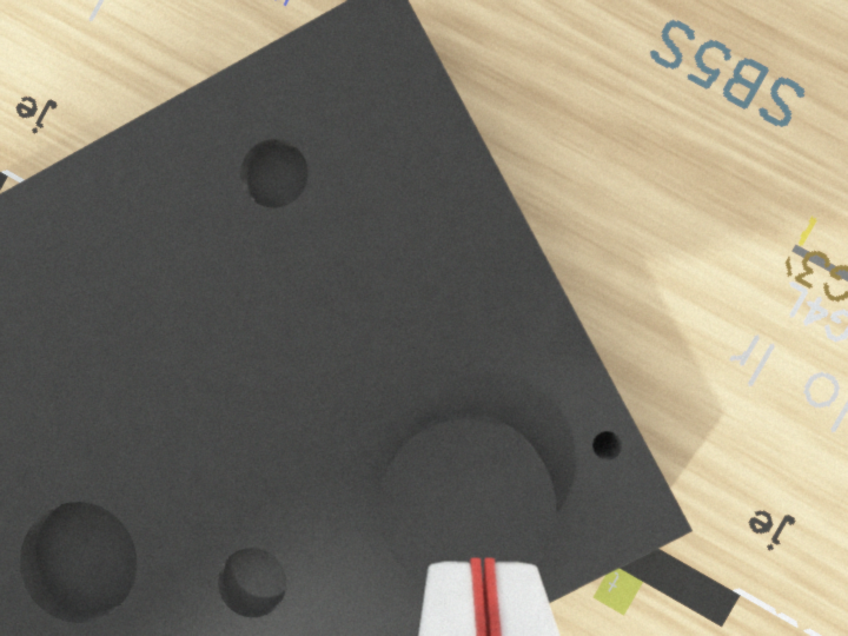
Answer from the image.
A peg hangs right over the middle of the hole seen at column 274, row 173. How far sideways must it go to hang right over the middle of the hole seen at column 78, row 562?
11.4 cm
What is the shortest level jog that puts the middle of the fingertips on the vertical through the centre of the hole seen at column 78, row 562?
10.4 cm
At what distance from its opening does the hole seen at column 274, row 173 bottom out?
0.5 cm
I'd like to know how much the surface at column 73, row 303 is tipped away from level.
0 deg
